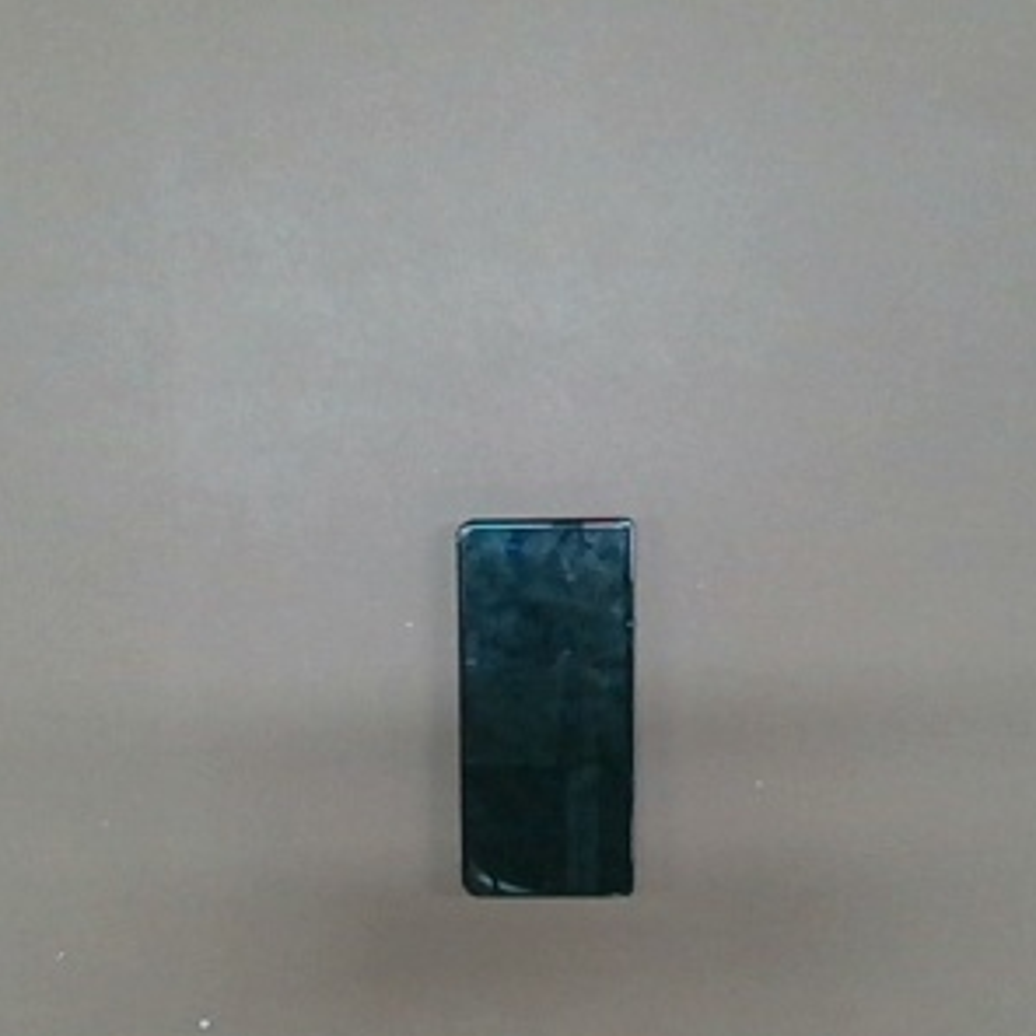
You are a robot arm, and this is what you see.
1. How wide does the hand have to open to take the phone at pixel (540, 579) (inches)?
2.8 in
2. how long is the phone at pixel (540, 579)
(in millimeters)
156 mm
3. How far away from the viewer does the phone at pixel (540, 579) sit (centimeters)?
55.7 cm
